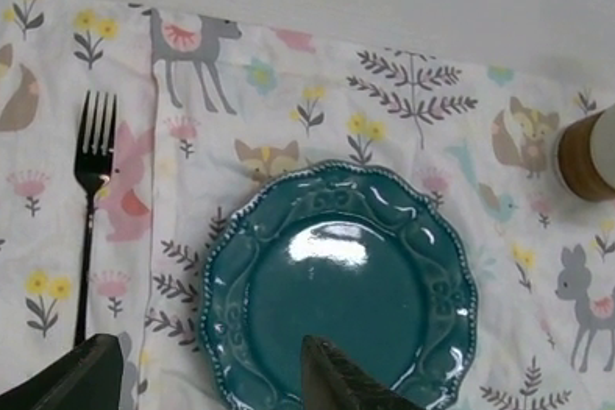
how far sideways is the fork @ [91, 209] from the tool tip
Report lengths in millimetres. Format: JSON Positive means right.
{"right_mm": -82}
At which pixel can you see the plate, and how far away, in millimetres? Format: JSON
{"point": [341, 306], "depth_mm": 426}
